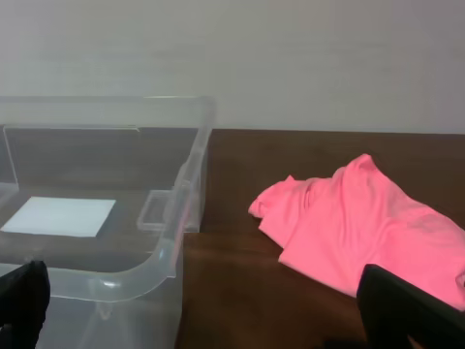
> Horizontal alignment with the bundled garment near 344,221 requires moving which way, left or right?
right
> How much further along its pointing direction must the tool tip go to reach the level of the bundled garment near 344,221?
about 18.5 cm
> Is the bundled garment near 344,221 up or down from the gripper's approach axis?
down
